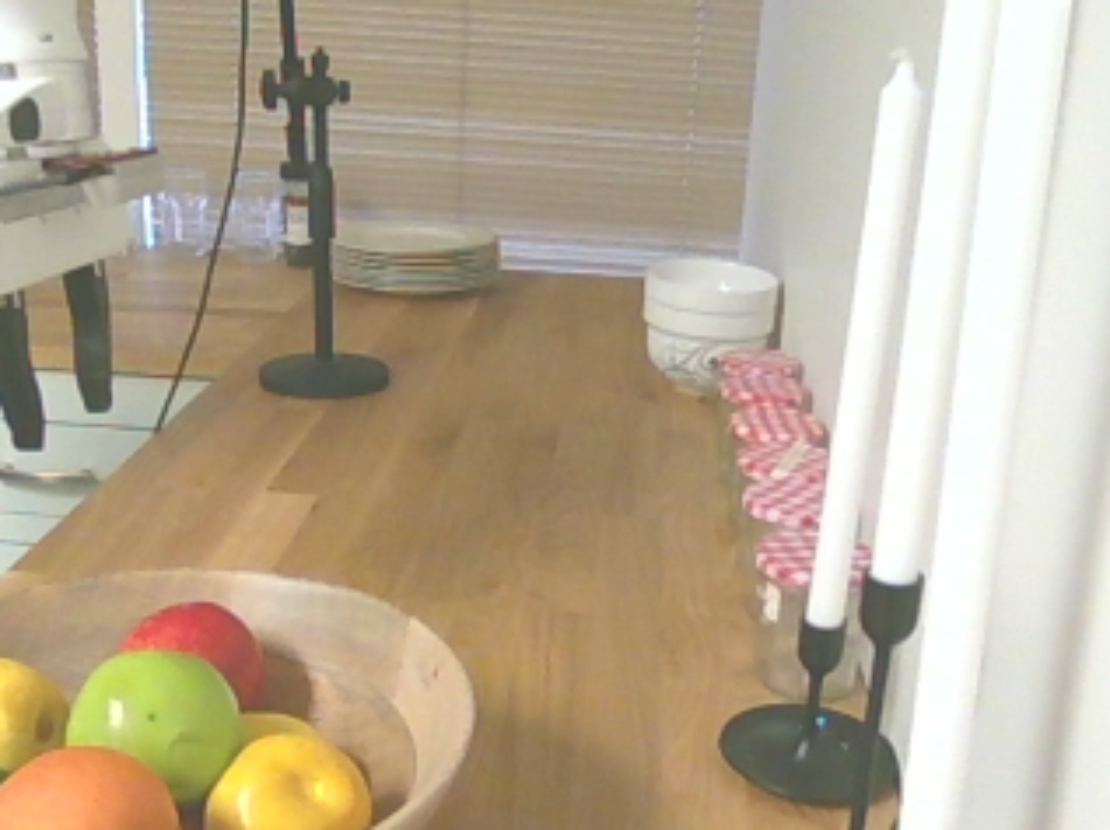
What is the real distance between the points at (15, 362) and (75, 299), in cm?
9.9
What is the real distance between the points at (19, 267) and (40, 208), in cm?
4.6
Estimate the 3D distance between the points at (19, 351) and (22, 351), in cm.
0.2
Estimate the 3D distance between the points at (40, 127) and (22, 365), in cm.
13.8
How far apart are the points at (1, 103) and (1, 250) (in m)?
0.080
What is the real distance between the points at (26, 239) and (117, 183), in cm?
12.8
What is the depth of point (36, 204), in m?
0.808
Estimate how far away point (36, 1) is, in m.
0.774
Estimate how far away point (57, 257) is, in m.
0.827
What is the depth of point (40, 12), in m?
0.778
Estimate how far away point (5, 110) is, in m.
0.749
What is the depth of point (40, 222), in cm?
80.7
